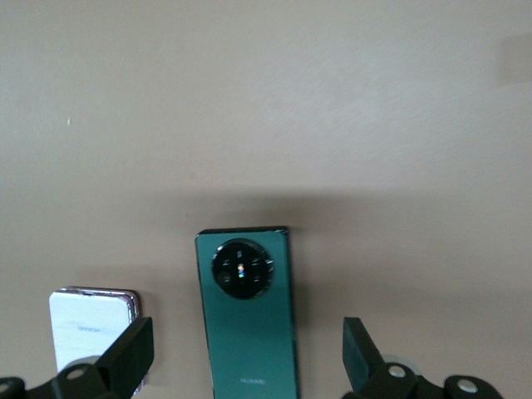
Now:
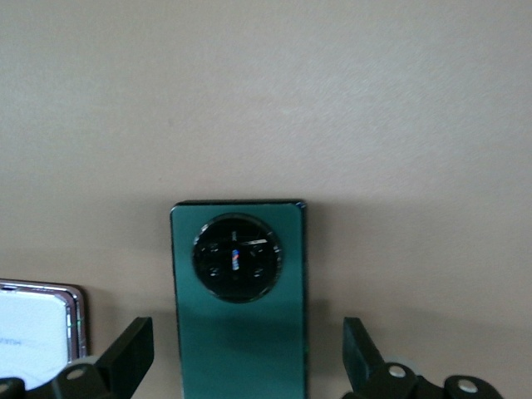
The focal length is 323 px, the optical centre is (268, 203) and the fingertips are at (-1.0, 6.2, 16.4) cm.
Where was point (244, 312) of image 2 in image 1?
[248, 306]
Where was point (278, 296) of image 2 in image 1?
[271, 295]
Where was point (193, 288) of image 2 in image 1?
[213, 290]
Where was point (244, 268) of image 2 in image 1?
[247, 276]
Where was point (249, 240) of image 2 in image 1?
[249, 257]
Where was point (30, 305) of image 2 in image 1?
[104, 305]
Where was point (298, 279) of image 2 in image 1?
[284, 283]
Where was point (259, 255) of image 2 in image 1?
[257, 267]
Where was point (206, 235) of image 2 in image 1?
[220, 254]
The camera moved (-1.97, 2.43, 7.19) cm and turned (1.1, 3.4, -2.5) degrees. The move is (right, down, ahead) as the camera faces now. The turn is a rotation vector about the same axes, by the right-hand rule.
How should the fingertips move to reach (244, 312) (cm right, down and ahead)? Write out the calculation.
Match in image 1: (248, 306)
Lens distortion: small
With the camera's turn undone = (248, 306) rotated by (-1.1, -3.4, 2.5) degrees = (224, 312)
Parallax in x = 224 − 244 = -20 px
Pixels from centre = 224 − 268 = -44 px
Depth = (focal length × move right − pixels from centre × move ahead) / parallax = (323 × (-1.97) − (-44) × 7.19) / (-20) = (-636.31 − (-316.36)) / (-20) = -319.95 / (-20) = 16.0 cm
Right of the camera = (x − centre x) × depth / focal length = (244 − 268) × 16.0 / 323 = -1.2 cm
Down from the camera = (y − centre y) × depth / focal length = (312 − 203) × 16.0 / 323 = 5.4 cm
Offset = (right, down, depth) − fingertips = (-1.2, 5.4, 16.0) − (-1.0, 6.2, 16.4) = (-0.2, -0.8, -0.4) cm
If I closed now, would that point be between the fingertips? yes
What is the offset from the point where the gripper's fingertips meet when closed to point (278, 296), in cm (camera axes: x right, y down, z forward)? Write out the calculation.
Match in image 1: (271, 295)
Lens distortion: small
With the camera's turn undone = (271, 295) rotated by (-1.1, -3.4, 2.5) degrees = (248, 302)
Parallax in x = 248 − 278 = -30 px
Pixels from centre = 248 − 268 = -20 px
Depth = (focal length × move right − pixels from centre × move ahead) / parallax = (323 × (-1.97) − (-20) × 7.19) / (-30) = (-636.31 − (-143.8)) / (-30) = -492.51 / (-30) = 16.4 cm
Right of the camera = (x − centre x) × depth / focal length = (278 − 268) × 16.4 / 323 = 0.5 cm
Down from the camera = (y − centre y) × depth / focal length = (296 − 203) × 16.4 / 323 = 4.7 cm
Offset = (right, down, depth) − fingertips = (0.5, 4.7, 16.4) − (-1.0, 6.2, 16.4) = (1.5, -1.5, 0.0) cm
If I closed now, would that point be between the fingertips? maybe
